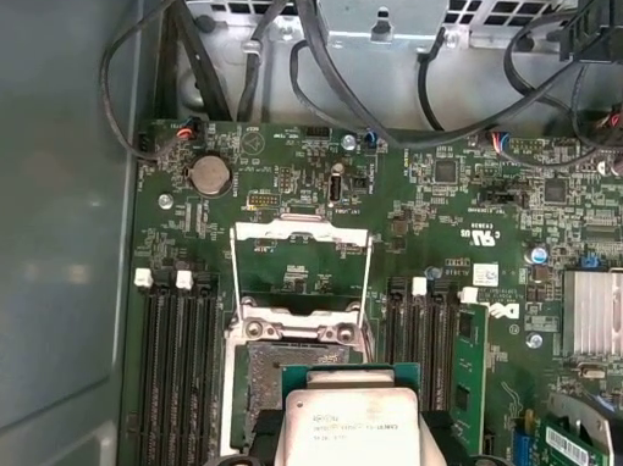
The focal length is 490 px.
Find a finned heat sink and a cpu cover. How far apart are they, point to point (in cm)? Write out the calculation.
Finned heat sink: pixel (613, 312), depth ≈ 24.0 cm
Cpu cover: pixel (303, 232), depth ≈ 25.2 cm
Offset across the image ≈ 16.0 cm
Depth offset = 25.2 - 24.0 = 1.2 cm
Distance = sqrt(offset across the image^2 + depth offset^2) = sqrt(16.0^2 + 1.2^2) = 16.0 cm
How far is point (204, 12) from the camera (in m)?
0.266
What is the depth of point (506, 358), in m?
0.248
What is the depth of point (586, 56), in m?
0.208
